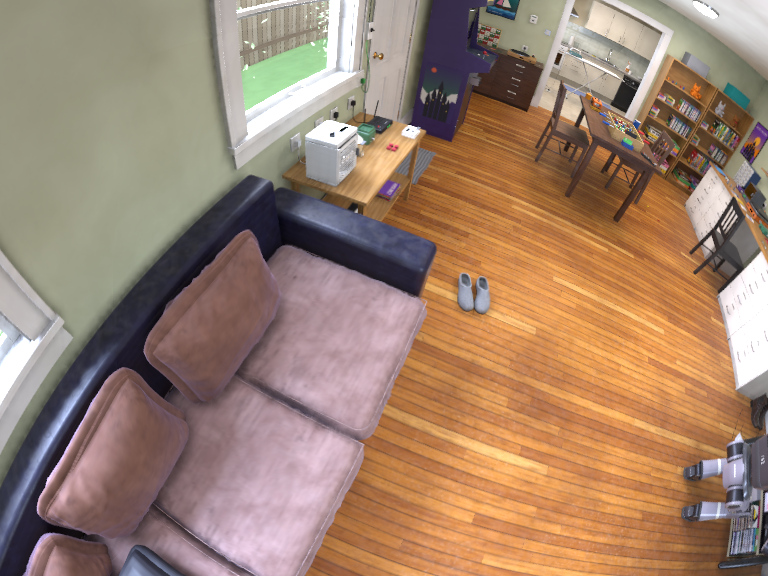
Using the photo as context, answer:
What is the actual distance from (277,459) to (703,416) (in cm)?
295.7

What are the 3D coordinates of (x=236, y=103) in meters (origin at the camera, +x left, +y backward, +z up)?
(0.575, -1.129, 0.720)

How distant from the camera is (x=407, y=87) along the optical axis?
9.723 ft

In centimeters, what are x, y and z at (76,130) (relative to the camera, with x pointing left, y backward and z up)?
(81.6, -58.7, 41.8)

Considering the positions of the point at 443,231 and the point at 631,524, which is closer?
the point at 631,524

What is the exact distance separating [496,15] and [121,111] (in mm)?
5174

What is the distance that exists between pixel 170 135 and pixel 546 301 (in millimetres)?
2323

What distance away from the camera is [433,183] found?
9.313 ft

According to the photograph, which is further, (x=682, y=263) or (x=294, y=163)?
(x=682, y=263)

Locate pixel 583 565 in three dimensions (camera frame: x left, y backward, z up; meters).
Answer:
(-1.053, -1.182, -1.464)

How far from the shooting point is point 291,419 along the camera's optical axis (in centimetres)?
113.8

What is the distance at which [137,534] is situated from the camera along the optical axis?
0.763 m

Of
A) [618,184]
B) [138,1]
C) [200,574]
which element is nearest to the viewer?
[138,1]

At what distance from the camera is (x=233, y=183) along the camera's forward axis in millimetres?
1376

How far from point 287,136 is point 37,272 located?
131.8cm

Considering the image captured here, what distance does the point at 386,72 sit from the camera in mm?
2360

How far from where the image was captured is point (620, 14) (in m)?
4.428

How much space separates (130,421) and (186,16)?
1.223 meters

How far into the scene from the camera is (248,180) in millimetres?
1360

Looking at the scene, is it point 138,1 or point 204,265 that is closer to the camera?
point 138,1

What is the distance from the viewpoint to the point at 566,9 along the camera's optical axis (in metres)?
3.200

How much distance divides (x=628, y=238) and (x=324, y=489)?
3414 mm

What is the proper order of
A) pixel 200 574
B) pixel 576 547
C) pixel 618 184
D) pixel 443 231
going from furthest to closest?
1. pixel 618 184
2. pixel 443 231
3. pixel 576 547
4. pixel 200 574
